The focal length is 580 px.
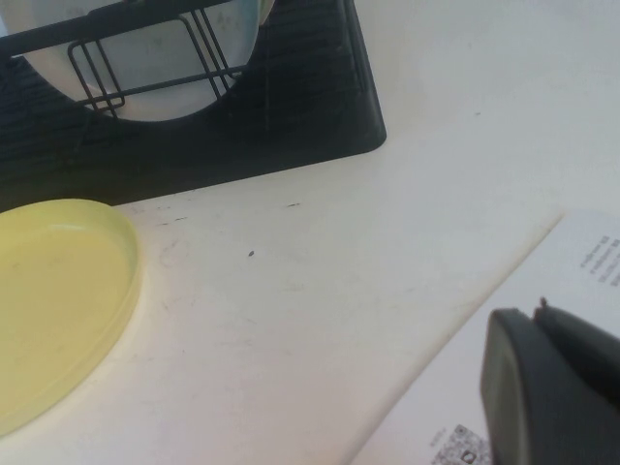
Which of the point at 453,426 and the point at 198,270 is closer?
the point at 453,426

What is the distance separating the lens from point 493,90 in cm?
42.5

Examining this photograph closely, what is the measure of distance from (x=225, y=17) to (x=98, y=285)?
0.712 ft

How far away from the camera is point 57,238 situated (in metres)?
0.41

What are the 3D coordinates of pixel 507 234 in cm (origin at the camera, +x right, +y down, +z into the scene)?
(11.3, -0.2, 32.4)

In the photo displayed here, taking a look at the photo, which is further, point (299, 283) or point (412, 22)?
point (412, 22)

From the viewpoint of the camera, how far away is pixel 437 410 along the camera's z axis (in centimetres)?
24.7

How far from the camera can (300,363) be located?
0.949 feet

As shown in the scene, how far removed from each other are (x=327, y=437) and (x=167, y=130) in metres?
0.29

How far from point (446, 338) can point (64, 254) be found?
25.9cm

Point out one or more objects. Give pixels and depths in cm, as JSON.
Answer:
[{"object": "printed sheet", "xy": [581, 281], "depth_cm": 28.4}]

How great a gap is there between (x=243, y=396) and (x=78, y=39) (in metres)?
0.27

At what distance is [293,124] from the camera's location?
0.42m

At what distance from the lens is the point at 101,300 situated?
35.7 centimetres

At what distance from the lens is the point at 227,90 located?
17.89 inches

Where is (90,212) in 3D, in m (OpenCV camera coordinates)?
(-0.146, -0.018, 0.407)

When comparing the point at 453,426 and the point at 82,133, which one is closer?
the point at 453,426

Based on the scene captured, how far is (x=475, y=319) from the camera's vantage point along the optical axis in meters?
0.28
